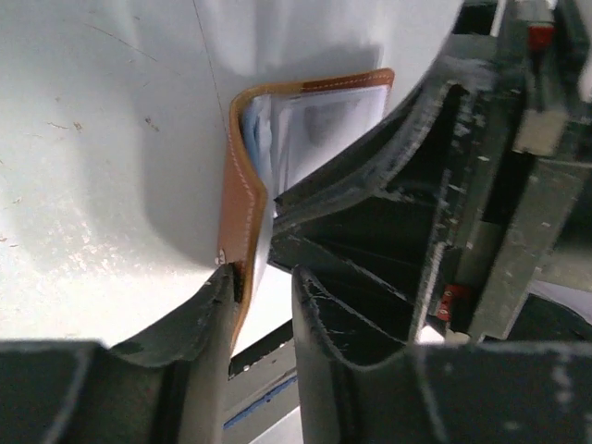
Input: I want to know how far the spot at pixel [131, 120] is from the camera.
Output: The camera is 14.3 cm from the spot at pixel [131, 120].
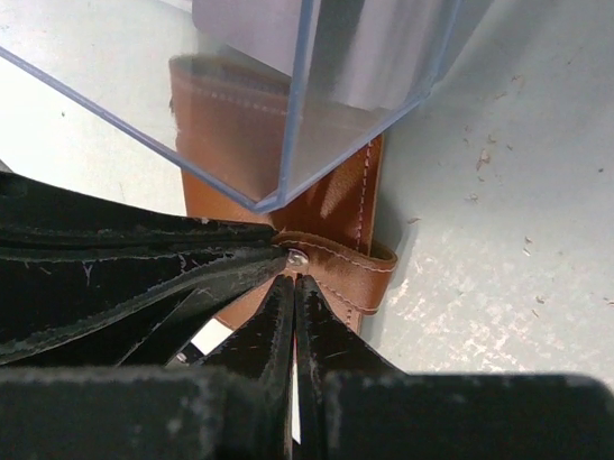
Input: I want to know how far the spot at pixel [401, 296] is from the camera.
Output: The camera is 15.9 cm from the spot at pixel [401, 296].
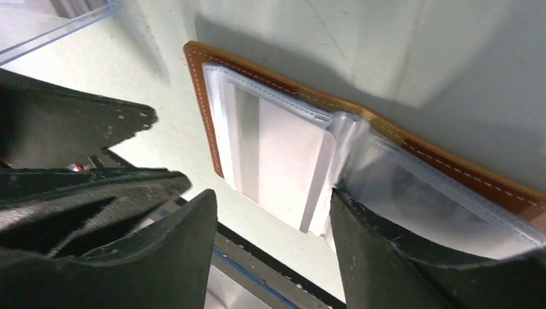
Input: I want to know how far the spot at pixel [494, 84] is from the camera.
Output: The camera is 8.3 cm from the spot at pixel [494, 84].
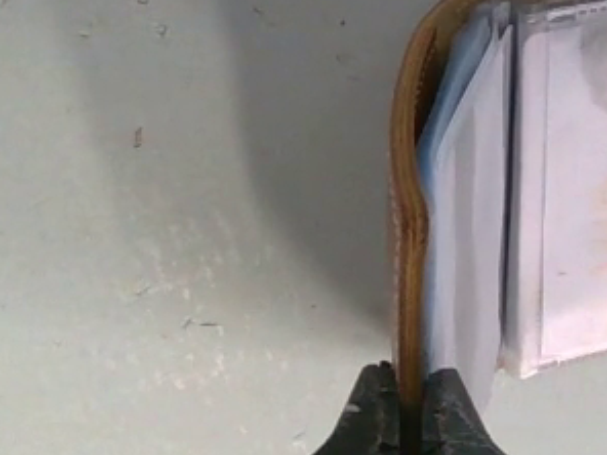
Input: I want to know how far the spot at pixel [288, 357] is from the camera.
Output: The camera is 20.5 cm from the spot at pixel [288, 357].
